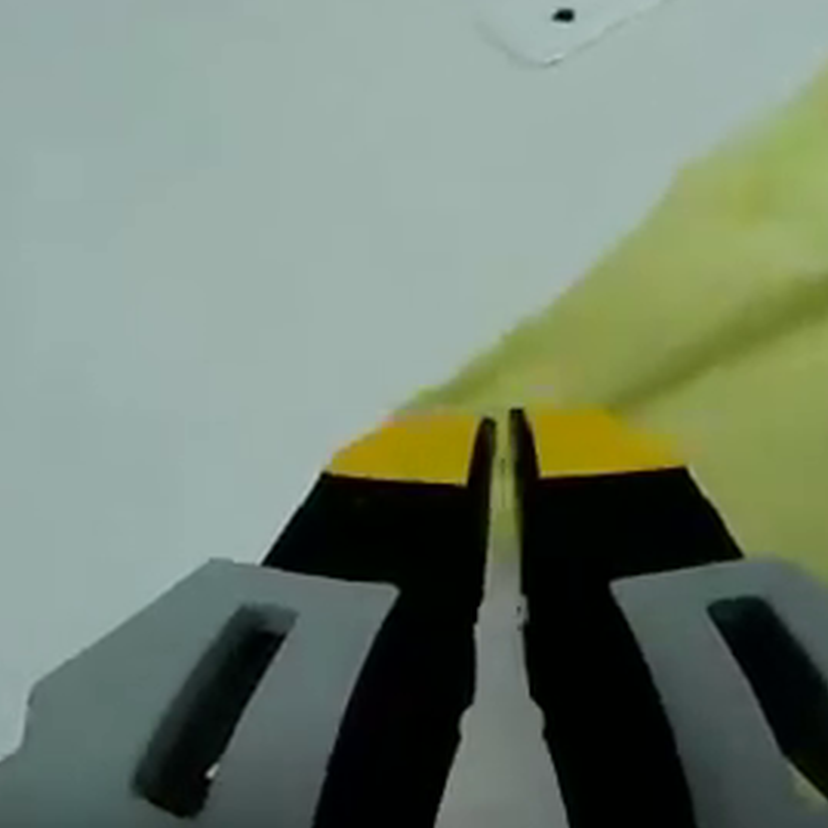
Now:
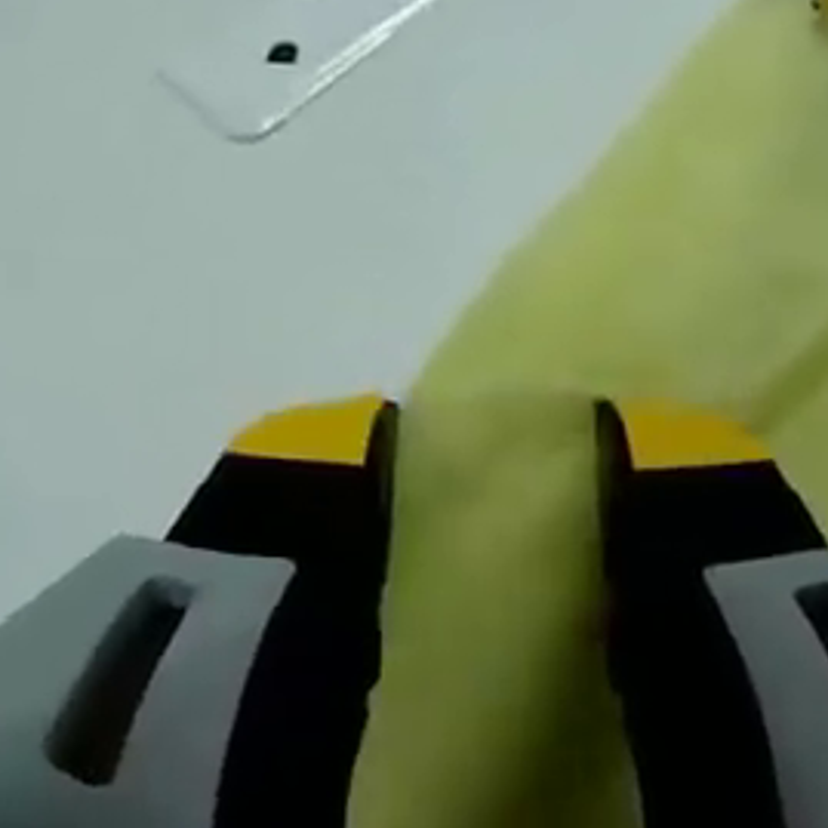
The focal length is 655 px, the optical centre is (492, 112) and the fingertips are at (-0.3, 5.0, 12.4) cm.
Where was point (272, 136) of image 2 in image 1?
[558, 66]
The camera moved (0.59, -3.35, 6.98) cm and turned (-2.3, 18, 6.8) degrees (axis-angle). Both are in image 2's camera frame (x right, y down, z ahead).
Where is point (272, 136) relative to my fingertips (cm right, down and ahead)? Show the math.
Match in image 1: (558, 66)
Lens distortion: small
With the camera's turn undone = (558, 66) rotated by (2.3, -18, -6.8) degrees = (342, 43)
Disparity in y = 43 - 136 = -93 px
Pixels from centre = 43 - 112 = -69 px
Depth = (focal length * move down - pixels from centre * move ahead) / disparity = (655 * (-3.35) - (-69) * 6.98) / (-93) = (-2194.25 - (-481.62)) / (-93) = -1712.63 / (-93) = 18.4 cm
Right of the camera: about -6.4 cm
Down from the camera: about 0.7 cm
Offset = (right, down, depth) - fingertips = (-6.4, 0.7, 18.4) - (-0.3, 5.0, 12.4) = (-6.1, -4.3, 6.0) cm
Between the fingers? no
